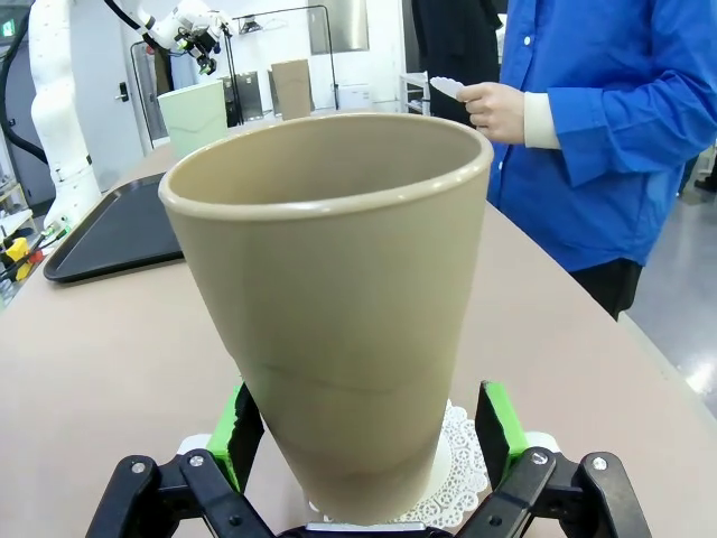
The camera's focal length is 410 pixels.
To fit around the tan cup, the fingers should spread 65 mm.
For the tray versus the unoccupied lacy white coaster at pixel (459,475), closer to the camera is the unoccupied lacy white coaster.
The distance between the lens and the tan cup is 69 mm.
